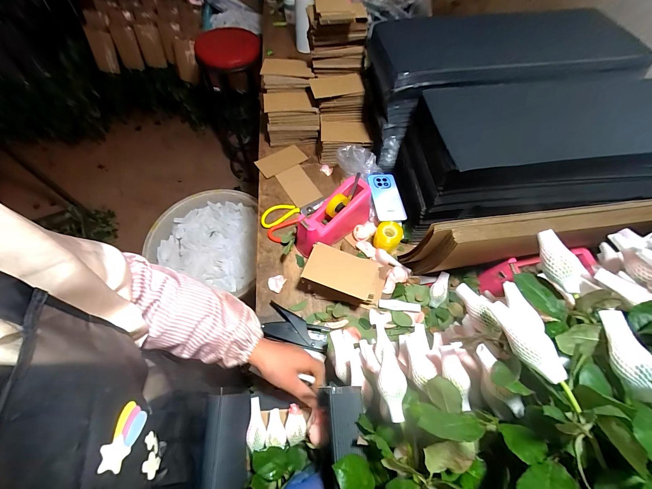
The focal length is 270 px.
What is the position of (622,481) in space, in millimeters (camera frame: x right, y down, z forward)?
(248, 198, 230)

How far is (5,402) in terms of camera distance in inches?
6.78

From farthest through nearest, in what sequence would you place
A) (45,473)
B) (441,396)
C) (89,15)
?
(89,15), (441,396), (45,473)

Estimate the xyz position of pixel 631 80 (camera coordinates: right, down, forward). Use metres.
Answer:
(0.728, -0.389, 0.653)

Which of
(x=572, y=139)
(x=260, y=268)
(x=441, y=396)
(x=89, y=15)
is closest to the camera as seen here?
(x=441, y=396)

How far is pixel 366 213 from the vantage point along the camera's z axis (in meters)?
0.705

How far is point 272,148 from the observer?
0.821 metres

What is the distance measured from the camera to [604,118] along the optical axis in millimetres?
672

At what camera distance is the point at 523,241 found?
500 mm

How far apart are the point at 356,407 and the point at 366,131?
0.699 meters

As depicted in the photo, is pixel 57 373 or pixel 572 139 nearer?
pixel 57 373

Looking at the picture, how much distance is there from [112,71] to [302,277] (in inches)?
88.93

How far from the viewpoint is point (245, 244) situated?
119.7 centimetres

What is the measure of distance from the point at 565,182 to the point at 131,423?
30.07 inches

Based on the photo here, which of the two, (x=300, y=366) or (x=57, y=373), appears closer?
(x=57, y=373)

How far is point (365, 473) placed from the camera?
34.5cm

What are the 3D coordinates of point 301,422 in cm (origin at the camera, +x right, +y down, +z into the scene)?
(-4.0, 29.7, 45.9)

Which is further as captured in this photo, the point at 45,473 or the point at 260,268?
the point at 260,268

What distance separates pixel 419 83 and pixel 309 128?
0.323 meters

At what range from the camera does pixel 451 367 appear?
338mm

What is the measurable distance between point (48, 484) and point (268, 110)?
76.1 centimetres

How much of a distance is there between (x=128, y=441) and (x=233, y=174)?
173.8cm

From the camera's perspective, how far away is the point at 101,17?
175.8cm
